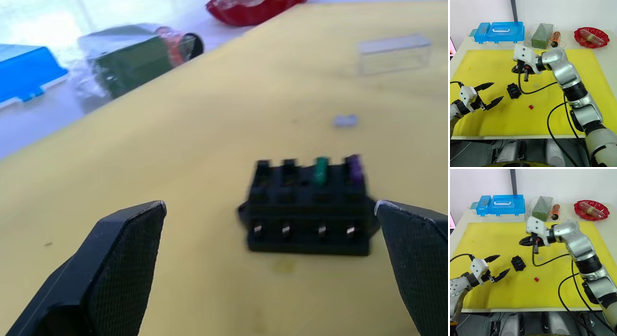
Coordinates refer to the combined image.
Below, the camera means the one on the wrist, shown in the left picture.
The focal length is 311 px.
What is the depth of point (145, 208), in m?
0.089
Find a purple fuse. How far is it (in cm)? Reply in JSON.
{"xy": [352, 165], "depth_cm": 16.5}
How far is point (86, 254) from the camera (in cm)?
6.5
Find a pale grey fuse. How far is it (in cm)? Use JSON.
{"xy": [345, 120], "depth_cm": 25.7}
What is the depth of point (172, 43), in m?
0.517
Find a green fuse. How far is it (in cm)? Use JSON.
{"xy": [321, 168], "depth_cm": 16.5}
